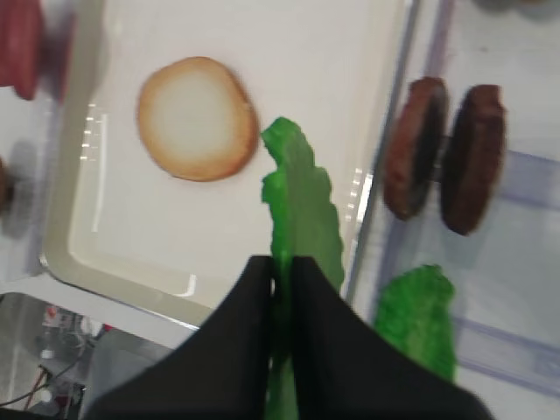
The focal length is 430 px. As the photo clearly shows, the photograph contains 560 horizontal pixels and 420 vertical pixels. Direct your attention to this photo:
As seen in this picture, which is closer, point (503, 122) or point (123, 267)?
point (503, 122)

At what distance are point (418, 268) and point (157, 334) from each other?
222 mm

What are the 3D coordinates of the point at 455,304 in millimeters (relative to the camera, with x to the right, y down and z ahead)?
(127, 79, 316)

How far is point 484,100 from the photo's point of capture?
0.232 metres

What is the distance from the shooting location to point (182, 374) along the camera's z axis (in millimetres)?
64

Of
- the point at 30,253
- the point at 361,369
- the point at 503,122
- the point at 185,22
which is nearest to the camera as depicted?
the point at 361,369

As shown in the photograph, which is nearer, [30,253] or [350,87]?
[350,87]

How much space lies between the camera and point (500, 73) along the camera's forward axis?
0.987ft

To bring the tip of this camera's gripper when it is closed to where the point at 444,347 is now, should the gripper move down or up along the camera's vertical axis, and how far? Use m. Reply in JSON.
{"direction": "down", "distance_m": 0.066}

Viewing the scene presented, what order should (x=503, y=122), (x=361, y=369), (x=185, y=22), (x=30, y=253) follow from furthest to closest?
(x=30, y=253), (x=185, y=22), (x=503, y=122), (x=361, y=369)

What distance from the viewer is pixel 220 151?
1.055 feet

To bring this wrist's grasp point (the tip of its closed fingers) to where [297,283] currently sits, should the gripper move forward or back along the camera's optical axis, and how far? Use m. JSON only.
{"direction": "back", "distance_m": 0.022}

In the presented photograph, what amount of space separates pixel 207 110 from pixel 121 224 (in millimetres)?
125

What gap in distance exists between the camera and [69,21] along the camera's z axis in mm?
342

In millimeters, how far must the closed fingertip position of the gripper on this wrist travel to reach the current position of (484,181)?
149

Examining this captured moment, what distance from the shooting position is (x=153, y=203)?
35.3 cm

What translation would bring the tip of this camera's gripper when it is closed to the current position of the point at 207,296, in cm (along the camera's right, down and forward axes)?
(-6.1, 5.6, 22.7)

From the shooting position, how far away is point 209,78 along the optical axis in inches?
12.63

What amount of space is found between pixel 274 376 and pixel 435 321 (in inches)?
7.15

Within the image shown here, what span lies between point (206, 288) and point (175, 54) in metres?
0.189

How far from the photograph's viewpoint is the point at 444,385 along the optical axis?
0.199ft

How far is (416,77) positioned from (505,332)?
19.5 centimetres

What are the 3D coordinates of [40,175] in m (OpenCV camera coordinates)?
(-0.206, -0.018, 0.367)

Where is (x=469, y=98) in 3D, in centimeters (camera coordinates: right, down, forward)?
(10.7, -5.6, 24.7)

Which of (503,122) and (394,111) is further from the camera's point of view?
(394,111)

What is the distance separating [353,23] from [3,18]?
0.830 feet

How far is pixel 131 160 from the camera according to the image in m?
0.354
